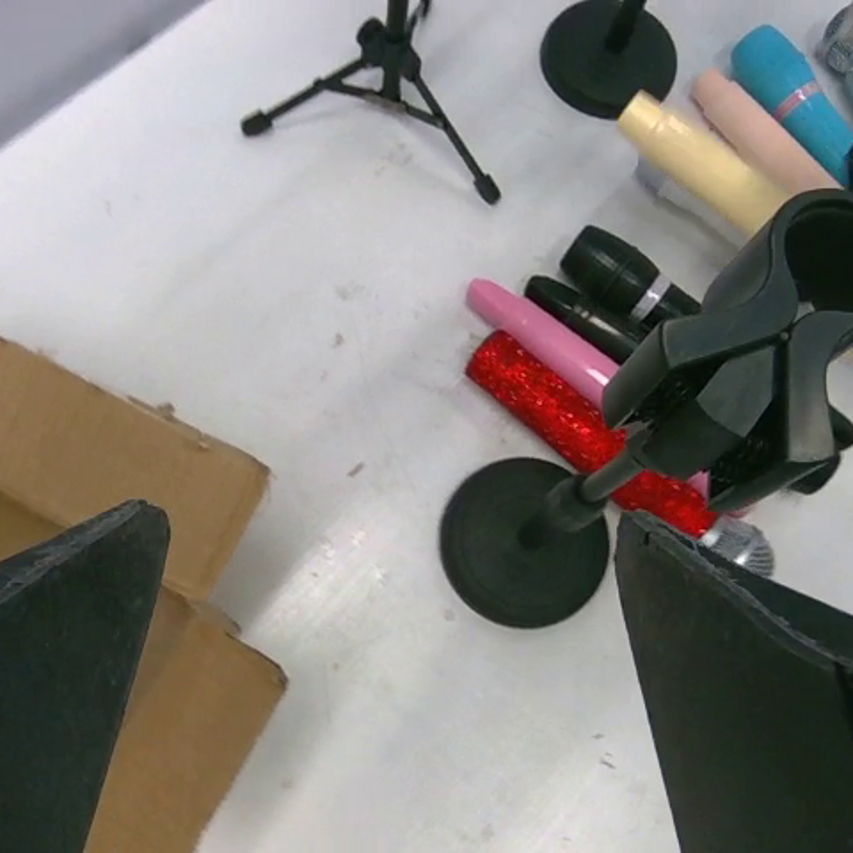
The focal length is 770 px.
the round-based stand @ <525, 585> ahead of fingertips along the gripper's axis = 15 centimetres
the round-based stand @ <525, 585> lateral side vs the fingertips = right
